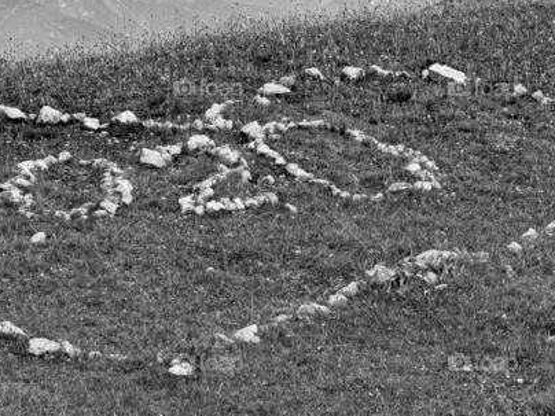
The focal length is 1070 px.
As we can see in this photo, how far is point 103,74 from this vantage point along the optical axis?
3322cm

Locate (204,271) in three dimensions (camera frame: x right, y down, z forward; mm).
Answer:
(-1459, 1241, 21274)

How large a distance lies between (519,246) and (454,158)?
610 centimetres

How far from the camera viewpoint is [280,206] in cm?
2463

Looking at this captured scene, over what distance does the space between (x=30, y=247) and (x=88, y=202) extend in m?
2.87

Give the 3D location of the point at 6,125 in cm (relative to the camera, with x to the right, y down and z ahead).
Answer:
(-754, -227, 2921)

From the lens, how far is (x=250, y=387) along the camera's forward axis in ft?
53.8

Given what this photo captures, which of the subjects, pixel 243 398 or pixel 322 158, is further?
pixel 322 158

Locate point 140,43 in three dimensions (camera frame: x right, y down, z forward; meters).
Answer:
(-4.86, -5.86, 37.61)

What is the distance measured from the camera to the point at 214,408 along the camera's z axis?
1568 centimetres

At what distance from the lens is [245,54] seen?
3466 cm

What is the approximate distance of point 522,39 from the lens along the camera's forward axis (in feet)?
120

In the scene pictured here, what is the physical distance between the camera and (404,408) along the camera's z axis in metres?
15.8

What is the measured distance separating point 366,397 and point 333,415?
2.43 feet

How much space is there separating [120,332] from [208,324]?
5.08 feet

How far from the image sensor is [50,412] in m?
15.5

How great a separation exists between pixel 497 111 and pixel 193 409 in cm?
1787

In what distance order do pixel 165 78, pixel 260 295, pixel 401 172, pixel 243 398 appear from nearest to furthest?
pixel 243 398 → pixel 260 295 → pixel 401 172 → pixel 165 78

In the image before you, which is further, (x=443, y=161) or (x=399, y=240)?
(x=443, y=161)

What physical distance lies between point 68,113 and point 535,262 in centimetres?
1439

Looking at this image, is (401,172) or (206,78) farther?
(206,78)

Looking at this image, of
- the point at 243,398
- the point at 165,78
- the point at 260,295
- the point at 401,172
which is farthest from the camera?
the point at 165,78

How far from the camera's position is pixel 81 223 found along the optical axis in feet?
76.6
